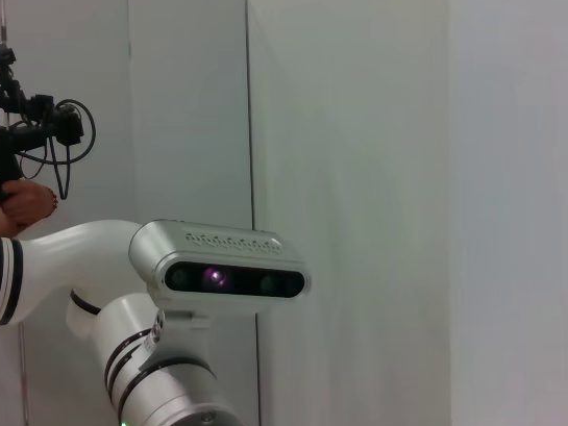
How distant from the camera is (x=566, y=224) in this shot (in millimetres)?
614

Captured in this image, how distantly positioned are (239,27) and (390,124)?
1.005 metres

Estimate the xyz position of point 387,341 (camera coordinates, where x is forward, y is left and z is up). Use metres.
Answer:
(1.295, -0.213, -0.264)

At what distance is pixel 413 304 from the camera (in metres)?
1.192

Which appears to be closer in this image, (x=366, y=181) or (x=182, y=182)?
(x=366, y=181)

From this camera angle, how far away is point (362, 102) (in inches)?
54.43

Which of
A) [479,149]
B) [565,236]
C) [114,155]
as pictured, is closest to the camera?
[565,236]

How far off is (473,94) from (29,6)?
5.398 feet

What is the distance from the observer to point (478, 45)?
0.736 metres

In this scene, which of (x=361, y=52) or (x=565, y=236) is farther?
(x=361, y=52)

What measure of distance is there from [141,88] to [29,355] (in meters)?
0.908

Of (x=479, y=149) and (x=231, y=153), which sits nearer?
(x=479, y=149)

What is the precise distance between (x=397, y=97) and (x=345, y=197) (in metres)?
0.308

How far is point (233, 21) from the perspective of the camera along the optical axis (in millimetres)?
2096

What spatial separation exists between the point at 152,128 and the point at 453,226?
143.4 cm

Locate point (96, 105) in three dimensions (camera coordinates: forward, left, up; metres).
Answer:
(2.008, 0.589, 0.337)

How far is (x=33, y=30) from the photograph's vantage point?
6.444 feet

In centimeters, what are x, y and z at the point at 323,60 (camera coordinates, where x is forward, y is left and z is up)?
(156.4, -9.8, 37.5)

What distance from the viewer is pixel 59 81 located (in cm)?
198.2

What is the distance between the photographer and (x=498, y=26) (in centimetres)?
70.1

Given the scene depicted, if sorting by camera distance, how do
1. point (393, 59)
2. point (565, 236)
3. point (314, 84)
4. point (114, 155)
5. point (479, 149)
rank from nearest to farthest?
1. point (565, 236)
2. point (479, 149)
3. point (393, 59)
4. point (314, 84)
5. point (114, 155)

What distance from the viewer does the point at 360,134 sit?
139.2cm

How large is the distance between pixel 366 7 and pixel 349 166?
1.123ft
